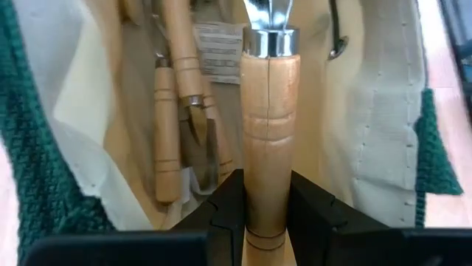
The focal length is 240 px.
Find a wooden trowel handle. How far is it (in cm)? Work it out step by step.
Pixel: (189, 74)
Edge pixels: (170, 49), (196, 45)
Size in pixels = sqrt((196 - 170)^2 + (49 - 45)^2) = 26 px
Physical size: about 1.7 cm
Depth = focal length * physical size / size in pixels = 240 * 1.7 / 26 = 15.7 cm
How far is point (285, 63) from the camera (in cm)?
6.6
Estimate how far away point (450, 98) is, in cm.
28.7
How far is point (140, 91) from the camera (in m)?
0.175
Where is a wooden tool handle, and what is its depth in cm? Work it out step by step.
Pixel: (166, 141)
Edge pixels: (163, 67), (169, 202)
Size in pixels = sqrt((169 - 163)^2 + (202 - 67)^2) = 135 px
Physical size: about 9.2 cm
Depth = focal length * physical size / size in pixels = 240 * 9.2 / 135 = 16.4 cm
